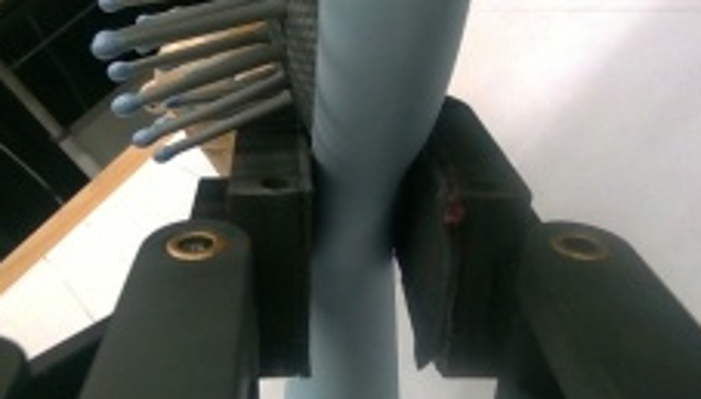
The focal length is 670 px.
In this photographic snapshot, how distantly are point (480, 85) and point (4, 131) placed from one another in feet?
4.928

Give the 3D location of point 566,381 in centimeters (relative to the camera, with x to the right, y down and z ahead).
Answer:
(2.1, 1.7, 6.6)

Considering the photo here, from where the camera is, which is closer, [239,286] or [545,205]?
[239,286]

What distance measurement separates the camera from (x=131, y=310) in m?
0.068

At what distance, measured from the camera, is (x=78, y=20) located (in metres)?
1.591

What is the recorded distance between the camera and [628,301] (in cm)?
7.0

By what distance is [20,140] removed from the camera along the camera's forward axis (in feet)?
5.062

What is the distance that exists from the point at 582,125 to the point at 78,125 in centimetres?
157.4

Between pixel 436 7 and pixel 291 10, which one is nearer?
pixel 436 7

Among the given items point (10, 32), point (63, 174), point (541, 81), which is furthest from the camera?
point (63, 174)

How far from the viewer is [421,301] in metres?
0.094

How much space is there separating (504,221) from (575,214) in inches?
5.64

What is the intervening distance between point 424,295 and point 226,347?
36mm

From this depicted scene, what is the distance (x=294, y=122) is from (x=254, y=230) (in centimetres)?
2.9

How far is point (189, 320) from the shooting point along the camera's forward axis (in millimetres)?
67

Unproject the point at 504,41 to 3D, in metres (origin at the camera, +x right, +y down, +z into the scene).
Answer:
(0.071, -0.073, 0.312)

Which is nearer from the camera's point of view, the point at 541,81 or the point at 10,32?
the point at 541,81

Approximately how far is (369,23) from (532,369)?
4.4cm

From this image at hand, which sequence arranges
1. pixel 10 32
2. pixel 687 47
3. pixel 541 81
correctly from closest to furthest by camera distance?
1. pixel 687 47
2. pixel 541 81
3. pixel 10 32

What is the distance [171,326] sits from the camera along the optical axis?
66 millimetres

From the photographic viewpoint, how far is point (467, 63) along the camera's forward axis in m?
0.314

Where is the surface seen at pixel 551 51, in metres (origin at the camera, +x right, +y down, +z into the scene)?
(0.085, -0.063, 0.289)

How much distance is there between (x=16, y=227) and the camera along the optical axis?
1559 mm
